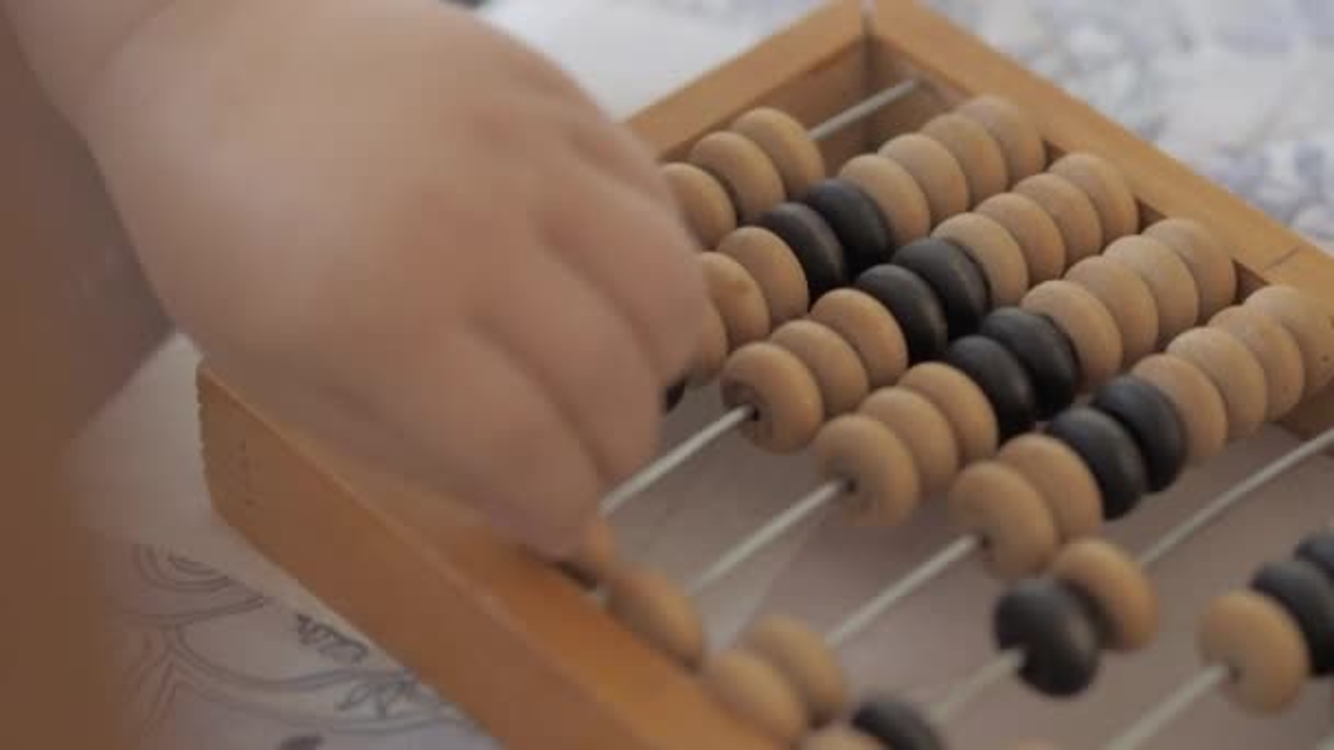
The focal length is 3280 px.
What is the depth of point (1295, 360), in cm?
51.7
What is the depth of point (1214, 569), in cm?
51.2
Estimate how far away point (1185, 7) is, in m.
0.653
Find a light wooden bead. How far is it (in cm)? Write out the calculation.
Position in the image: (1256, 650)
Edge pixels: (1223, 597), (1289, 705)
Size in pixels = √((1289 − 1223)² + (705 − 597)²) = 127 px
True size ≈ 1.8 cm
Depth = focal length × true size / size in pixels = 3280 × 1.8 / 127 = 46.5 cm
